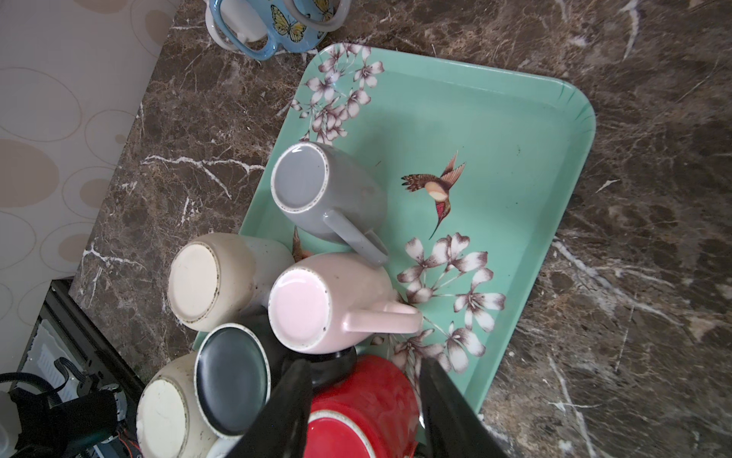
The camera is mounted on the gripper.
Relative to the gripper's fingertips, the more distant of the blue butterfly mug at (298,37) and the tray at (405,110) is the blue butterfly mug.
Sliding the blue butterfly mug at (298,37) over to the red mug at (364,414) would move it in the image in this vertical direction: down.
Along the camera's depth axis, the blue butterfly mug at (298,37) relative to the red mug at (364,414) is farther.
